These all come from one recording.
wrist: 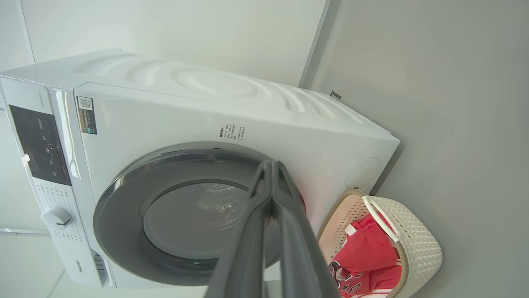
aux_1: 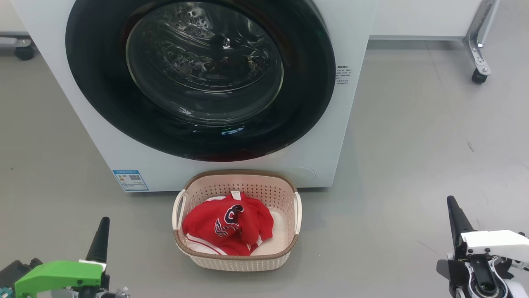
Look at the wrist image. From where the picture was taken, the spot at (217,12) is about 706 mm away.
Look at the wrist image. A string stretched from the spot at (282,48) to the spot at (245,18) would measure 176 mm.
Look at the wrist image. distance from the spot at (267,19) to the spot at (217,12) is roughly 180 mm
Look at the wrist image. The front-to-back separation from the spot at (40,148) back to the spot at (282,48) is 511 mm.
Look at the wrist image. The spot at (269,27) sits 742 mm from the camera.
